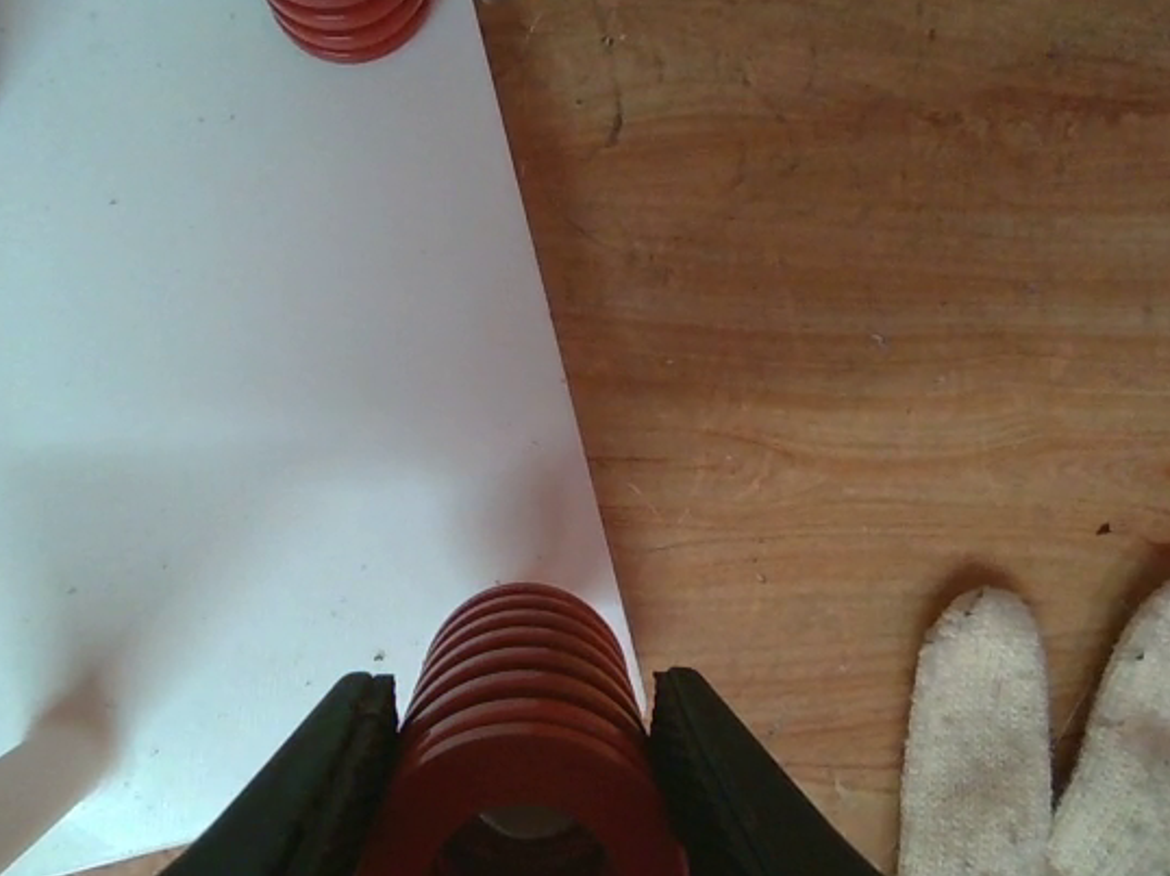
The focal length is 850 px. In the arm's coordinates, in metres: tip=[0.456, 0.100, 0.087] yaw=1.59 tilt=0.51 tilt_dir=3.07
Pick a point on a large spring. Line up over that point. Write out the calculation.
Large spring: pixel (523, 772)
Where the gripper would land: (527, 710)
Gap right in the image ≈ -0.001 m
Gap up in the image ≈ 0.000 m
Image right, in the arm's axes = (cos(yaw), sin(yaw)) = (cos(1.59), sin(1.59)) = (-0.019, 1.000)
Image up, in the arm's axes = (-sin(yaw), cos(yaw)) = (-1.000, -0.019)
Move = gap right × image right + gap up × image up = -0.001 × (-0.019, 1.000) + 0.000 × (-1.000, -0.019) = (0.000, -0.001) m
Target = tip + move = (0.456, 0.100) + (0.000, -0.001) = (0.456, 0.099) m
Length of the move = √(0.000² + (-0.001)²) = 0.001 m
Lined up before the move (within 0.02 m)? 0.001 < 0.02, so yes
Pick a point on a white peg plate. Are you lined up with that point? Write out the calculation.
White peg plate: pixel (222, 403)
Where the gripper would land: (527, 710)
Gap right in the image ≈ -0.051 m
Gap up in the image ≈ 0.039 m
Image right, in the arm's axes = (cos(yaw), sin(yaw)) = (cos(1.59), sin(1.59)) = (-0.019, 1.000)
Image up, in the arm's axes = (-sin(yaw), cos(yaw)) = (-1.000, -0.019)
Move = gap right × image right + gap up × image up = -0.051 × (-0.019, 1.000) + 0.039 × (-1.000, -0.019) = (-0.038, -0.052) m
Target = tip + move = (0.456, 0.100) + (-0.038, -0.052) = (0.418, 0.048) m
Length of the move = √((-0.038)² + (-0.052)²) = 0.064 m
Lined up (within 0.02 m)? 0.064 ≥ 0.02, so no
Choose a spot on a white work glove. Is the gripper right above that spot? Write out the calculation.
White work glove: pixel (1131, 805)
Where the gripper would land: (527, 710)
Gap right in the image ≈ 0.115 m
Gap up in the image ≈ -0.038 m
Image right, in the arm's axes = (cos(yaw), sin(yaw)) = (cos(1.59), sin(1.59)) = (-0.019, 1.000)
Image up, in the arm's axes = (-sin(yaw), cos(yaw)) = (-1.000, -0.019)
Move = gap right × image right + gap up × image up = 0.115 × (-0.019, 1.000) + (-0.038) × (-1.000, -0.019) = (0.036, 0.116) m
Target = tip + move = (0.456, 0.100) + (0.036, 0.116) = (0.492, 0.216) m
Length of the move = √(0.036² + 0.116²) = 0.121 m
Lined up (within 0.02 m)? 0.121 ≥ 0.02, so no
